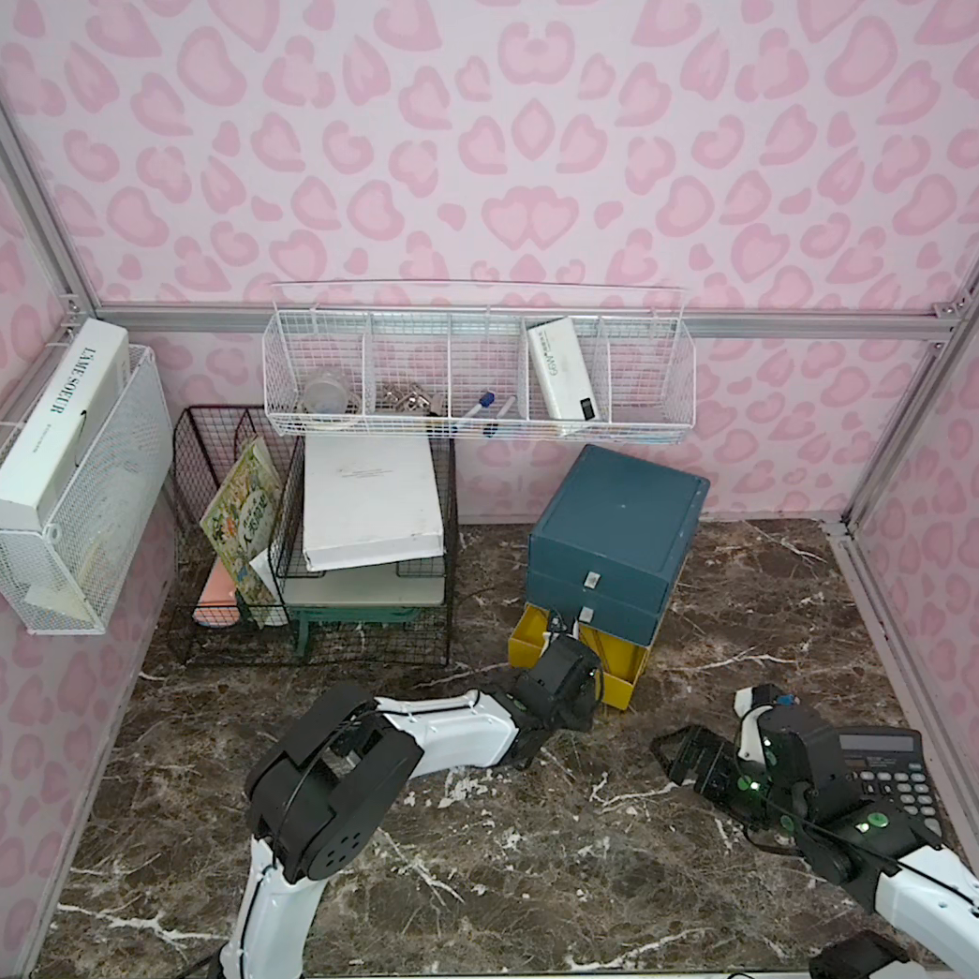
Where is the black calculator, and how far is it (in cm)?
(895, 762), 91.3 cm
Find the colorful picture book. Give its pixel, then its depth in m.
(244, 526), 1.010 m
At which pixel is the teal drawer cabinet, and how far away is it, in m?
(623, 526), 0.915 m
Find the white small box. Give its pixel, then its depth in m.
(569, 390), 0.939 m
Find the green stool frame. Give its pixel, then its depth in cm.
(303, 616), 97.7 cm
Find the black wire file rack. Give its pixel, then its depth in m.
(303, 548), 0.864 m
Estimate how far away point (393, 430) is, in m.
1.048
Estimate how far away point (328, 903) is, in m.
0.833
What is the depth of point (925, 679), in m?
1.072
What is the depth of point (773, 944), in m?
0.802
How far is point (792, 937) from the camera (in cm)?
80.7
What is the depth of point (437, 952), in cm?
80.1
